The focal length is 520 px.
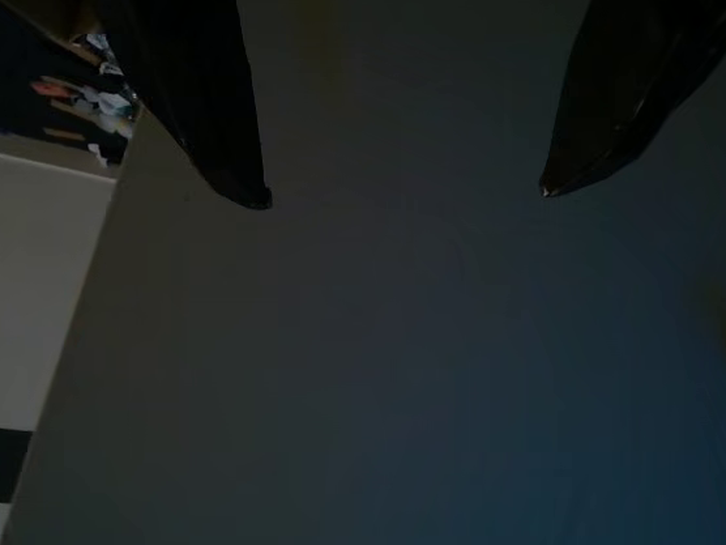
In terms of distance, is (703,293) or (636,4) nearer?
(636,4)

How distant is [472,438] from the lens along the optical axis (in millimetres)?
259

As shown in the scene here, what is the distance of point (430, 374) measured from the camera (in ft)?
0.846

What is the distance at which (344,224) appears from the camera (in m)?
0.257

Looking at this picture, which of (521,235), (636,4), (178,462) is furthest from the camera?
(521,235)

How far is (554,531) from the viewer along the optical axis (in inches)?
10.05

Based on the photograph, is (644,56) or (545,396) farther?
(545,396)

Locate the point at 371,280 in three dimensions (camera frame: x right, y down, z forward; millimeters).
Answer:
(4, 4, 255)

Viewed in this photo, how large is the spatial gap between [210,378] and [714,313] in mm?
305

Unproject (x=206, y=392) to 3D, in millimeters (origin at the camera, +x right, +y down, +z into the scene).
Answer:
(-65, 50, 218)

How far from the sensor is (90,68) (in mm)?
1290

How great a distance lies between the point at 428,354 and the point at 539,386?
0.069 m

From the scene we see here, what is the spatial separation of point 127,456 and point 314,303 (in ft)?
0.323

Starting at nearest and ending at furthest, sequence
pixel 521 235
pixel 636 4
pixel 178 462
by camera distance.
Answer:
pixel 636 4
pixel 178 462
pixel 521 235

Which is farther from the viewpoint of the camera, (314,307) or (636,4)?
(314,307)

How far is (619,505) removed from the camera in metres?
0.272

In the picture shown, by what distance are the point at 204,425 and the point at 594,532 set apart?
0.201 meters

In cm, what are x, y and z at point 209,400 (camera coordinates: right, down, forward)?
(-6.4, 5.3, 21.7)

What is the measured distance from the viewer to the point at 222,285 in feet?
0.757

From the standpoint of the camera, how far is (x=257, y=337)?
23.0cm

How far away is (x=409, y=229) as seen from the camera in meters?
0.268

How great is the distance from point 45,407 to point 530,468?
224 millimetres

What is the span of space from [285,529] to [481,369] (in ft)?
0.402
